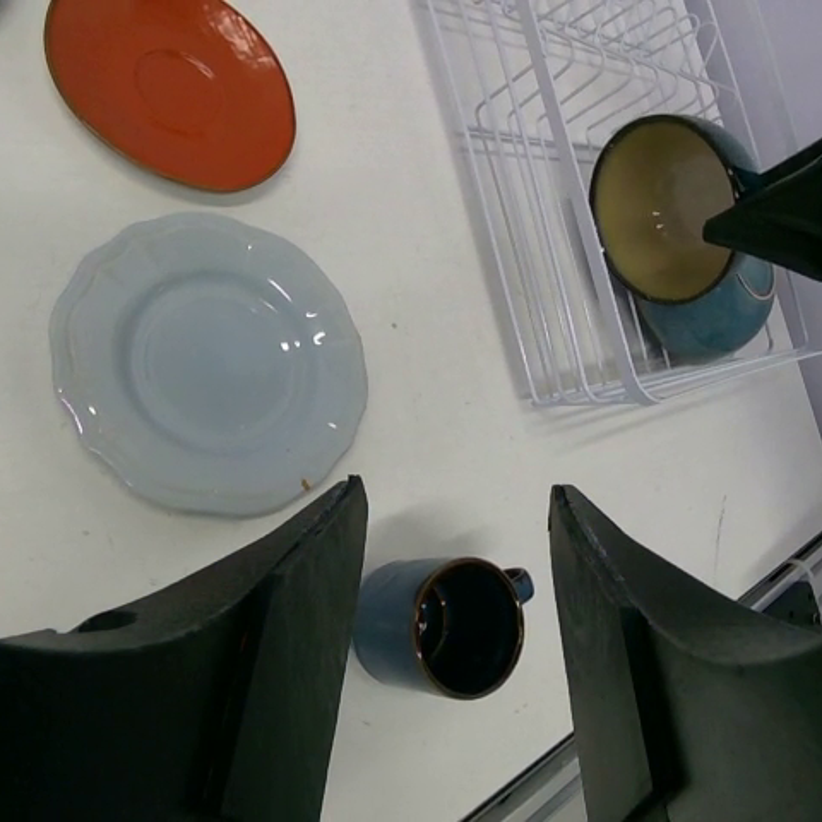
> In the photo, is the pale blue-white plate @ (208, 350) further right or further left than the dish rack @ (547, 76)?
Left.
> Which way across the photo must the dish rack @ (547, 76) be dragged so that it reaches the orange-red plate @ (173, 81)? Answer right or left.
Left.
> Is the pale blue-white plate @ (208, 350) less wide than 30 cm? Write 1 for yes and 0 for no.
1
> vertically in the picture, does the dish rack @ (547, 76) go down or up to reach the pale blue-white plate @ (208, 350)?
Down.
